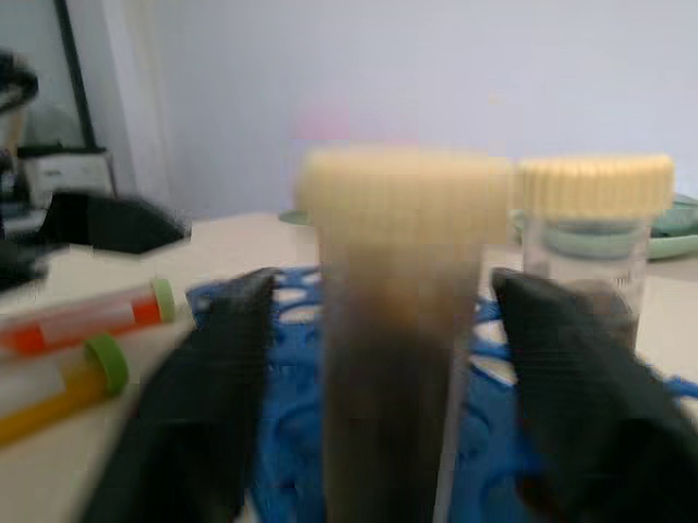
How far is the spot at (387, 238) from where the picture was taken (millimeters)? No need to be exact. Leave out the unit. 70
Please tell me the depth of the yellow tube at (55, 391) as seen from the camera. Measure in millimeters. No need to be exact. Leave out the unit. 208
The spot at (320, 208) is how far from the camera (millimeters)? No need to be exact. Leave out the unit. 75
